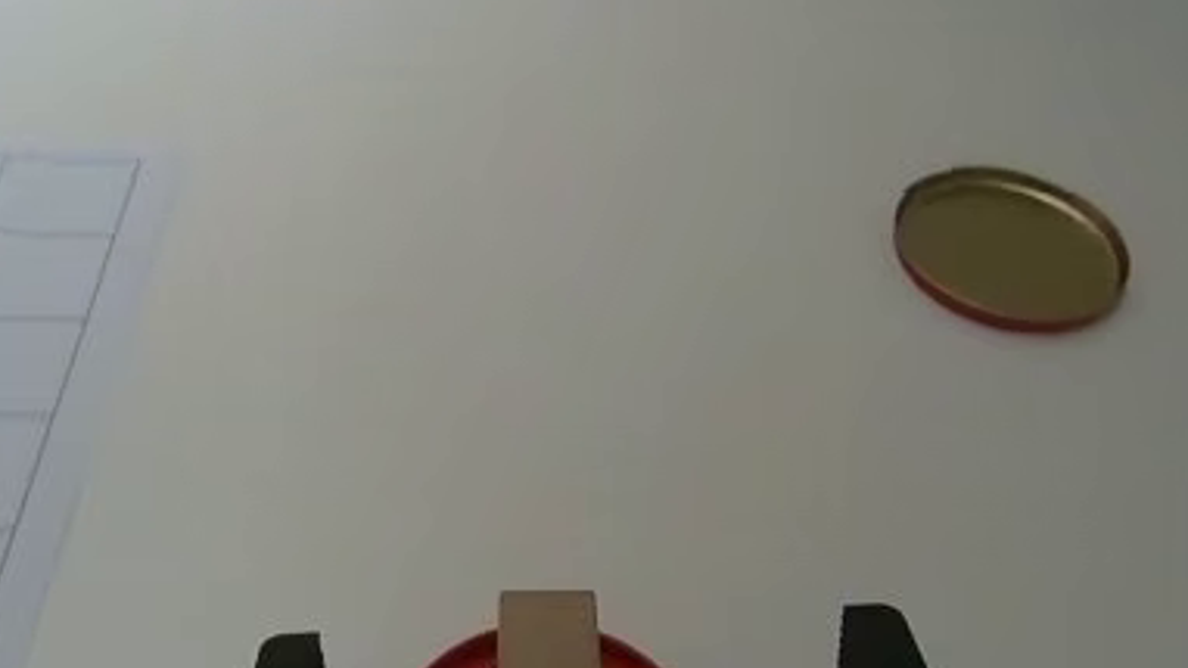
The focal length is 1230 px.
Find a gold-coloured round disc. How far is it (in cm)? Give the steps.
Location: (1012, 250)
Endpoints: (897, 212), (1124, 288)
Size in pixels = sqrt((1124 - 897)**2 + (288 - 212)**2) = 239 px
Actual size ~ 6.6 cm
Depth = focal length * actual size / size in pixels = 1230 * 6.6 / 239 = 34.0 cm
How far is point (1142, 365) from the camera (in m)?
0.33
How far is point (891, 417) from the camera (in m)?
0.31
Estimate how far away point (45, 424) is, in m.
0.30
